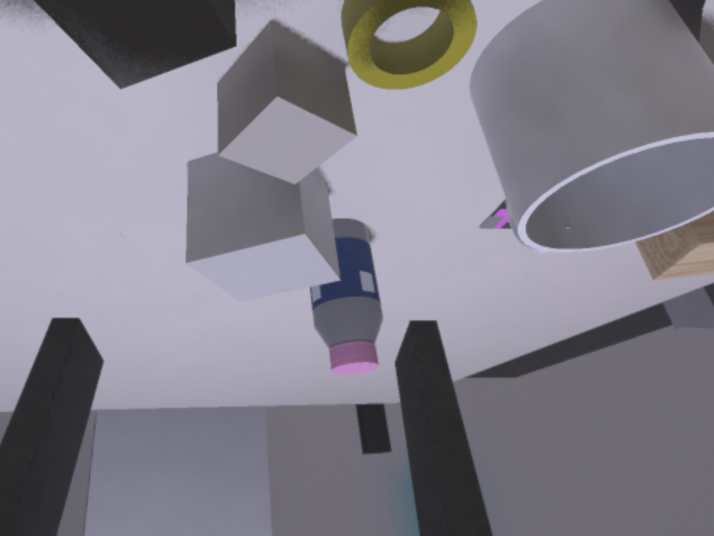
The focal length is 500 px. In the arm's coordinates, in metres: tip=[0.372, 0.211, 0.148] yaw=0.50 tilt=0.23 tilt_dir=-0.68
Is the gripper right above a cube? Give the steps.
Cube: at (284, 106)
Spot straight below the gripper: (234, 15)
Gap right in the picture ~ 0.016 m
Gap up in the picture ~ -0.009 m
Picture right, in the arm's axes = (cos(yaw), sin(yaw)) = (cos(0.50), sin(0.50)) = (0.878, 0.479)
Picture up, in the arm's axes = (-sin(yaw), cos(yaw)) = (-0.479, 0.878)
Move = gap right * picture right + gap up * picture up = 0.016 * (0.878, 0.479) + (-0.009) * (-0.479, 0.878) = (0.018, 0.000) m
New position = tip + move = (0.372, 0.211) + (0.018, 0.000) = (0.390, 0.211) m
Distance to move = sqrt(0.018**2 + 0.000**2) = 0.018 m
Lined up (within 0.02 m)? 0.018 < 0.02, so yes
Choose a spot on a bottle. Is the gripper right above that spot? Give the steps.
Bottle: at (349, 302)
Spot straight below the gripper: (234, 15)
Gap right in the picture ~ 0.057 m
Gap up in the picture ~ -0.165 m
Picture right, in the arm's axes = (cos(yaw), sin(yaw)) = (cos(0.50), sin(0.50)) = (0.878, 0.479)
Picture up, in the arm's axes = (-sin(yaw), cos(yaw)) = (-0.479, 0.878)
Move = gap right * picture right + gap up * picture up = 0.057 * (0.878, 0.479) + (-0.165) * (-0.479, 0.878) = (0.129, -0.118) m
New position = tip + move = (0.372, 0.211) + (0.129, -0.118) = (0.501, 0.093) m
Distance to move = sqrt(0.129**2 + (-0.118)**2) = 0.175 m
Lined up (within 0.02 m)? 0.175 >= 0.02, so no
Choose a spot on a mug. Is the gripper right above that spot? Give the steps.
Mug: at (594, 110)
Spot straight below the gripper: (234, 15)
Gap right in the picture ~ 0.123 m
Gap up in the picture ~ 0.001 m
Picture right, in the arm's axes = (cos(yaw), sin(yaw)) = (cos(0.50), sin(0.50)) = (0.878, 0.479)
Picture up, in the arm's axes = (-sin(yaw), cos(yaw)) = (-0.479, 0.878)
Move = gap right * picture right + gap up * picture up = 0.123 * (0.878, 0.479) + 0.001 * (-0.479, 0.878) = (0.108, 0.060) m
New position = tip + move = (0.372, 0.211) + (0.108, 0.060) = (0.480, 0.271) m
Distance to move = sqrt(0.108**2 + 0.060**2) = 0.124 m
Lined up (within 0.02 m)? 0.124 >= 0.02, so no
